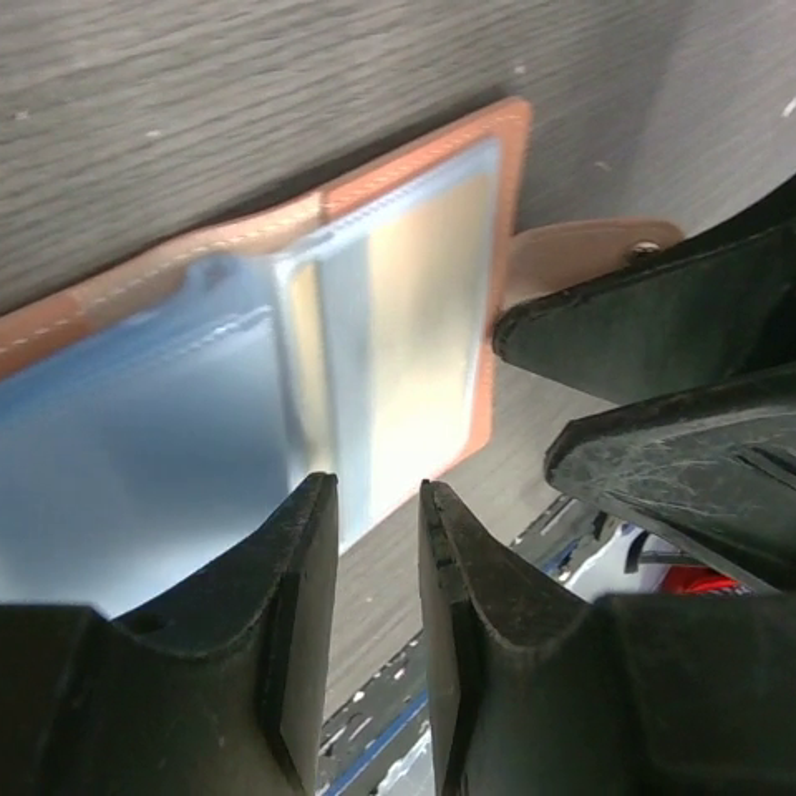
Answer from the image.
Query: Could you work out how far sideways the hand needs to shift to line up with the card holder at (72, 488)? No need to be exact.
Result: For the card holder at (72, 488): 5 cm left.
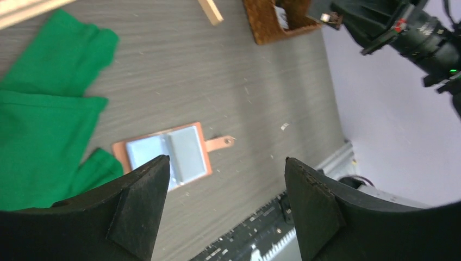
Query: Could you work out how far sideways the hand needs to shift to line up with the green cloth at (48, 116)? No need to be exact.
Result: For the green cloth at (48, 116): 22 cm left.
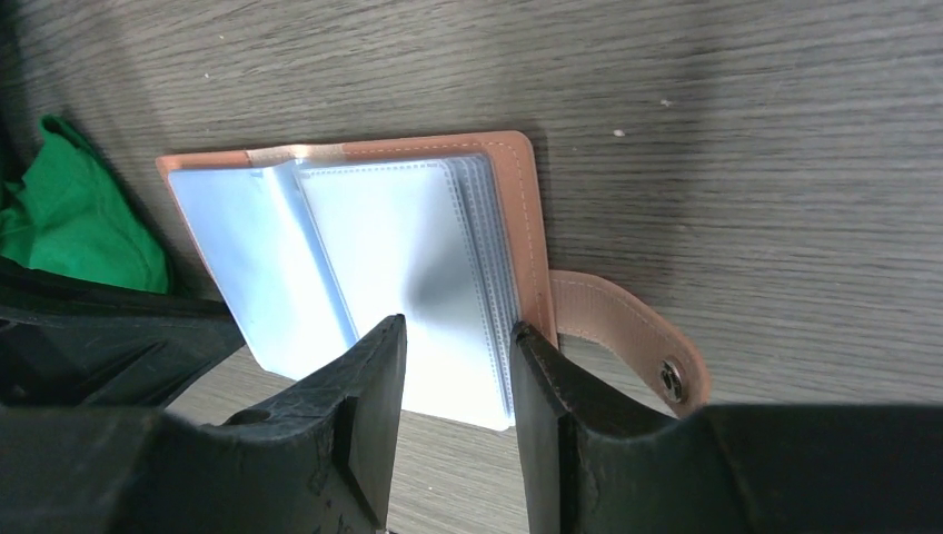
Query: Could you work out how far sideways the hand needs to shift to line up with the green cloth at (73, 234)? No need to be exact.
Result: For the green cloth at (73, 234): 19 cm left.
